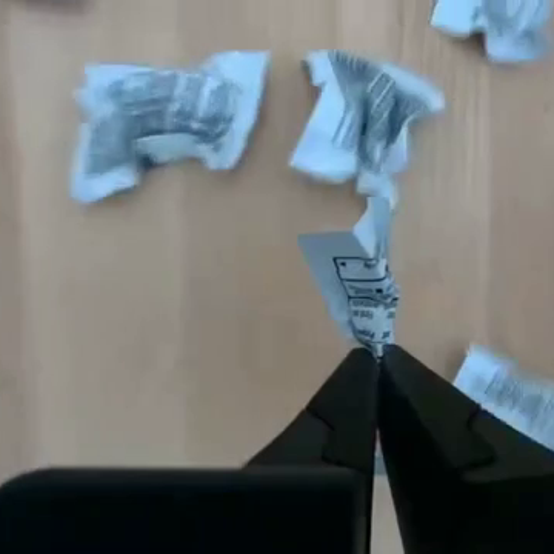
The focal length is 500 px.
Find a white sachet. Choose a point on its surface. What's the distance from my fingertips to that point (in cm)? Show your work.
Where the fingertips would meet: pixel (371, 365), depth ≈ 10.9 cm
White sachet: pixel (170, 116), depth ≈ 13.4 cm
Ahead = object depth - fingertip depth = 13.4 - 10.9 = 2.5 cm
Right of the fingertips ≈ -5.2 cm
Down from the fingertips ≈ -6.2 cm
Total distance = √(ahead² + right² + down²) = √(2.5² + (-5.2)² + (-6.2)²) = 8.5 cm
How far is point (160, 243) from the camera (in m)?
0.146
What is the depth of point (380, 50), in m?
0.148
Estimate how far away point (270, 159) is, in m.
0.147
